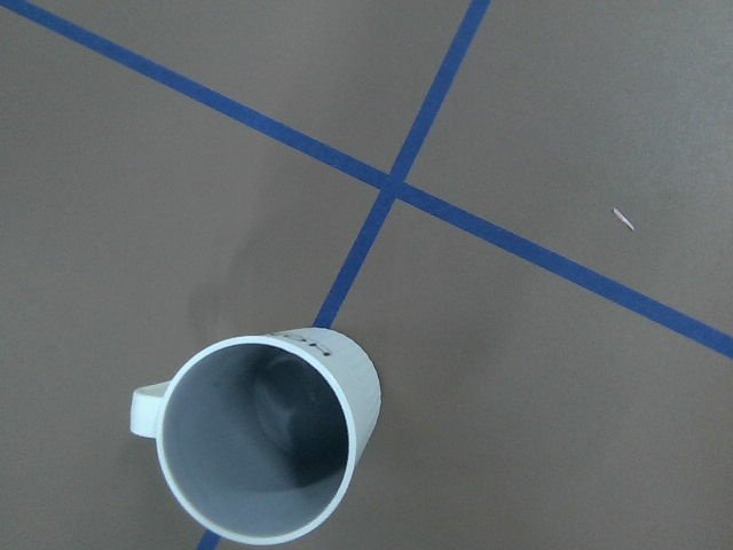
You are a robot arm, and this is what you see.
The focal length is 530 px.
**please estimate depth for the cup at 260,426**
About 0.299 m.

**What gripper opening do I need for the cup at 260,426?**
Approximately 0.112 m.

